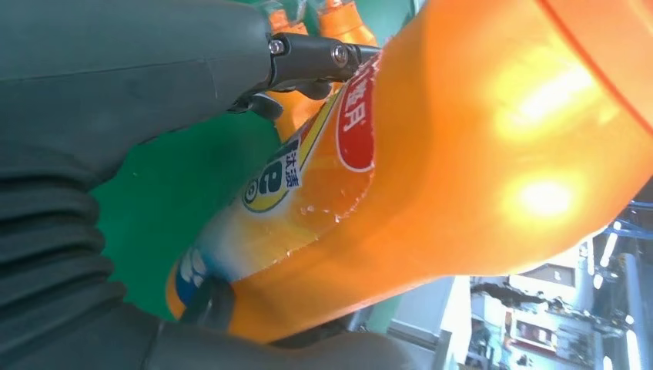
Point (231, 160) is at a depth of 34.6 cm.
